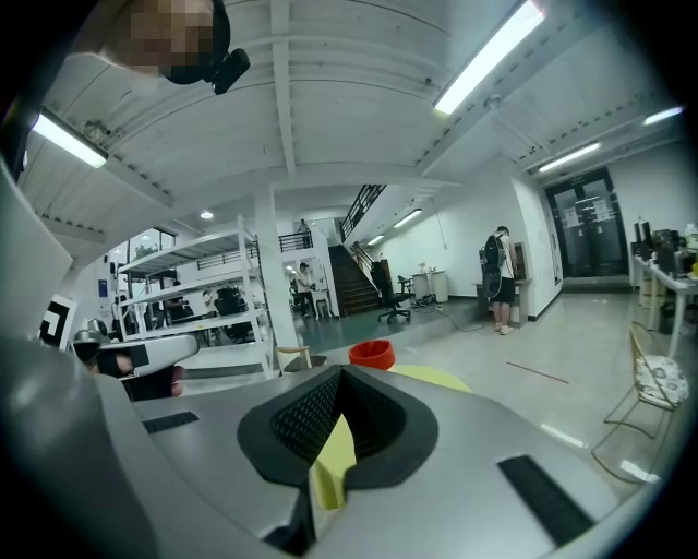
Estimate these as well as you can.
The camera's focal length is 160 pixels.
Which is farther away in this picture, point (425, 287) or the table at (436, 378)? point (425, 287)
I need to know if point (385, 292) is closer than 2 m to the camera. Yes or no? no
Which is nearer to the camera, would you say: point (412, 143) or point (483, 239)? point (412, 143)
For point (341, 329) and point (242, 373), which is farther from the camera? point (341, 329)
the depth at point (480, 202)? 2.31 m
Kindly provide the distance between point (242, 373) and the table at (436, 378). 2.17 m
